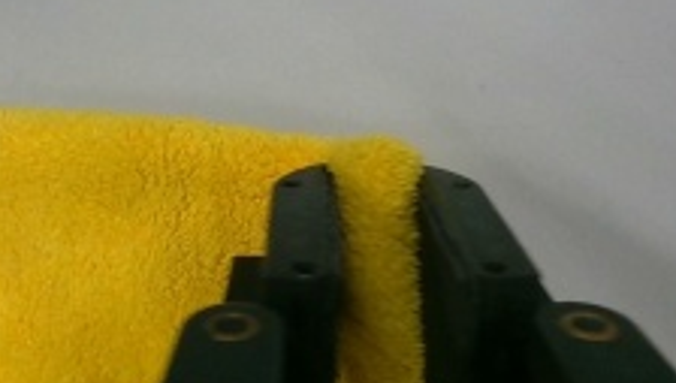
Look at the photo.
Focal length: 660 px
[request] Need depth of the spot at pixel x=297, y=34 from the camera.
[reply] 14.4 cm
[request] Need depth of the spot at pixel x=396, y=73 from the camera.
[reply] 13.3 cm
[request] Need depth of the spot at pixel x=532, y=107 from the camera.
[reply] 12.3 cm
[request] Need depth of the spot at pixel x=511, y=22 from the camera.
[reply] 13.2 cm
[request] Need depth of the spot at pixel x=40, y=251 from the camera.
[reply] 11.5 cm
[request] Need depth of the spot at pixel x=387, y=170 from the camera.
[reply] 9.3 cm
